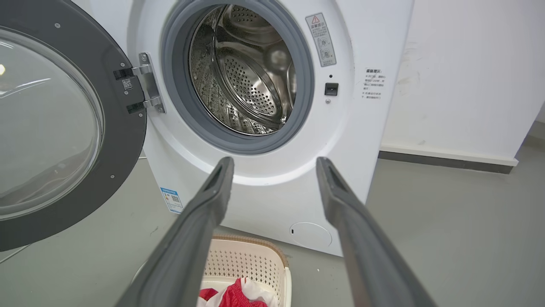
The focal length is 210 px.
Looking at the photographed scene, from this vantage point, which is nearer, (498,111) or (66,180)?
(66,180)

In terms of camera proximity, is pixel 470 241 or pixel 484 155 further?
pixel 484 155

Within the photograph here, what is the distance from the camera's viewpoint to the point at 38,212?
14.81 inches

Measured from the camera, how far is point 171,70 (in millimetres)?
468

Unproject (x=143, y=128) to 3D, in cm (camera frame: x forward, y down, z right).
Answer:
(49.3, -5.7, -29.7)

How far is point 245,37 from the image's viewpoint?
731 mm

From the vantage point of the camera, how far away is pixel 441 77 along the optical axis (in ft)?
2.529

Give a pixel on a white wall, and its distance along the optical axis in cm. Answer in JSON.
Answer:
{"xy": [468, 77], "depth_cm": 74.0}

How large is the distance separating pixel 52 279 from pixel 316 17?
95.8 cm

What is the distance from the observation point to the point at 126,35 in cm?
43.4

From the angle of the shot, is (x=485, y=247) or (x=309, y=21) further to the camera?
(x=485, y=247)

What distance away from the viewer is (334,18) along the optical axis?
31.7cm

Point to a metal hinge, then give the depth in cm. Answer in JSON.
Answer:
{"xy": [146, 83], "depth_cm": 48.2}

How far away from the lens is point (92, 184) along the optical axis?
0.436 meters

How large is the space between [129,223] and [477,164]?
1424 mm

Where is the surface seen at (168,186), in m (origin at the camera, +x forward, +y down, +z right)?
(0.667, 0.108, -0.321)

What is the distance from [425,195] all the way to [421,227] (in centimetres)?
17.1

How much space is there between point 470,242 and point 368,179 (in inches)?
20.09

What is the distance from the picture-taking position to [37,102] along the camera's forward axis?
34.0cm
